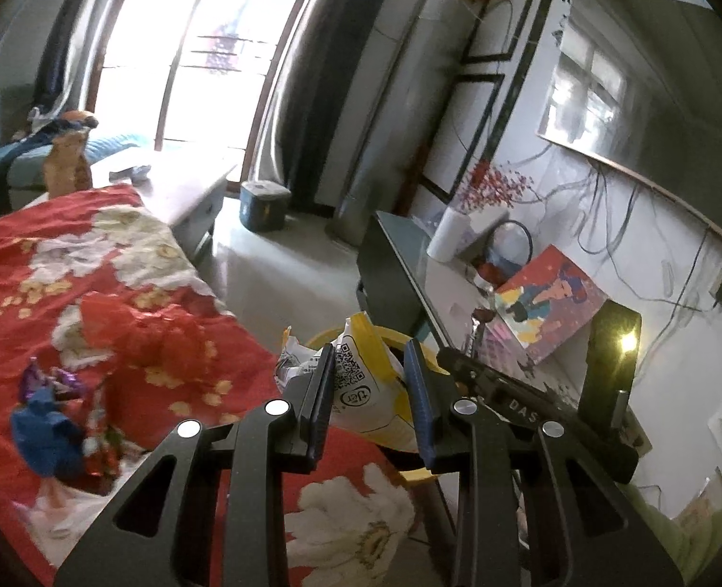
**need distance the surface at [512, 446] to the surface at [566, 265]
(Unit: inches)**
About 36.5 inches.

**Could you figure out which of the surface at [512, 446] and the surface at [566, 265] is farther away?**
The surface at [566, 265].

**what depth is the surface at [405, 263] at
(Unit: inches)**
About 38.4 inches.

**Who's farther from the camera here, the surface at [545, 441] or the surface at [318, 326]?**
The surface at [318, 326].

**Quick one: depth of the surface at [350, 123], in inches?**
About 68.4 inches.

